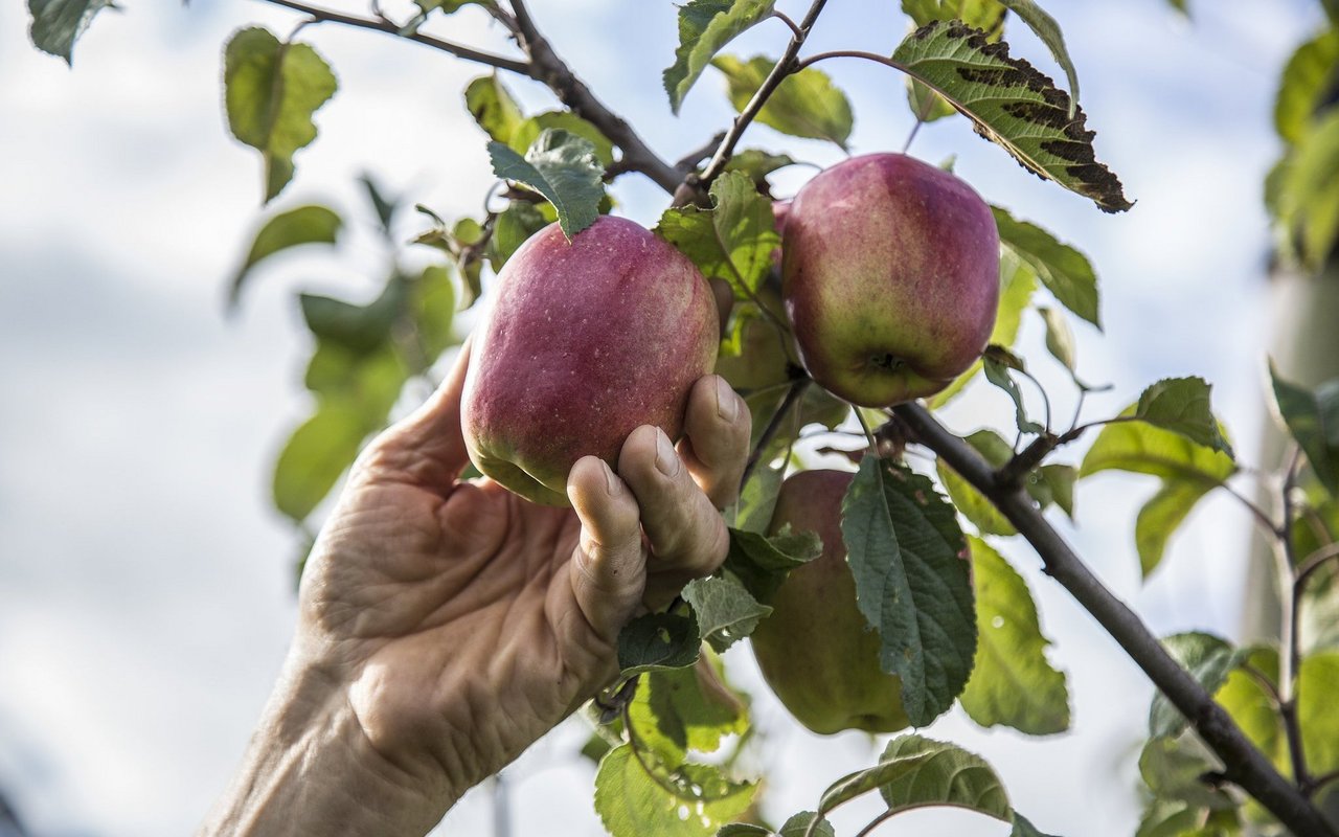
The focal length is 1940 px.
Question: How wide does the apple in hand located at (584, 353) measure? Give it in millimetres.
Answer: 81 mm

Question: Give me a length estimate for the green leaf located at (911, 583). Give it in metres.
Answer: 0.076 m

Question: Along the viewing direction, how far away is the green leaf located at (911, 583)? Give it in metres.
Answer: 0.574 m

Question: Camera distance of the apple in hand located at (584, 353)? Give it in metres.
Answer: 0.532 m

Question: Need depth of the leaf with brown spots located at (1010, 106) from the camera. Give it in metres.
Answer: 0.548 m

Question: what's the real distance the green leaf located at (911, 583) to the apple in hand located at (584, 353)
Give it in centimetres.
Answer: 12.3 cm

